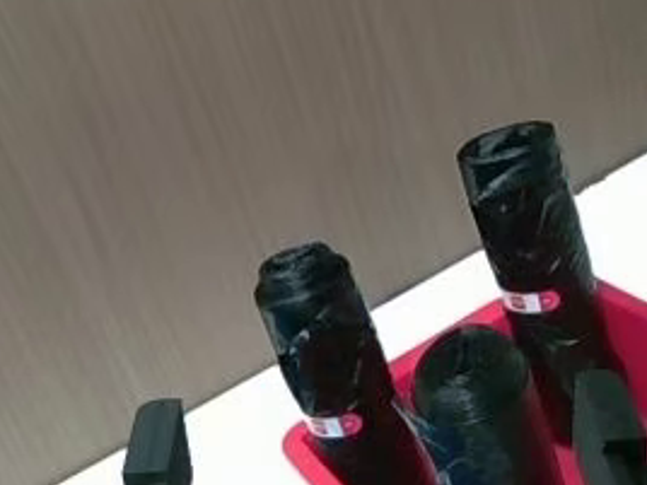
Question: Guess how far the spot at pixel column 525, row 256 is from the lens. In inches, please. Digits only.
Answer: 17.2

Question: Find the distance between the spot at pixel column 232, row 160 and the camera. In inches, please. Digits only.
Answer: 23.3

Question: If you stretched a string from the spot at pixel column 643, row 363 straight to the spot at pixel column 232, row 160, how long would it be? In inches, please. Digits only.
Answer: 10.5

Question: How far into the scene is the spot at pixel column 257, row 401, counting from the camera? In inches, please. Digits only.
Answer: 24.5

